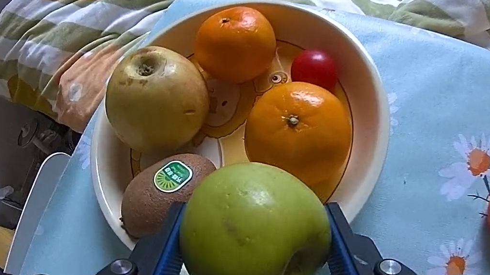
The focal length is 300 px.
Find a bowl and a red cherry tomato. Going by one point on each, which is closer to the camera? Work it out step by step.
Bowl: pixel (299, 29), depth ≈ 20.8 cm
Red cherry tomato: pixel (312, 66), depth ≈ 18.3 cm
Comparison: 18.3 < 20.8
Closer: red cherry tomato
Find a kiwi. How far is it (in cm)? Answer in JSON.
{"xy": [149, 196], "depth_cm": 15.2}
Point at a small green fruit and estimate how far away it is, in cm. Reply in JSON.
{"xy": [256, 235], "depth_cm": 8.0}
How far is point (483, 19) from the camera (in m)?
0.355
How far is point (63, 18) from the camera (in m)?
0.614
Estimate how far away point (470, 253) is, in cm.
13.9
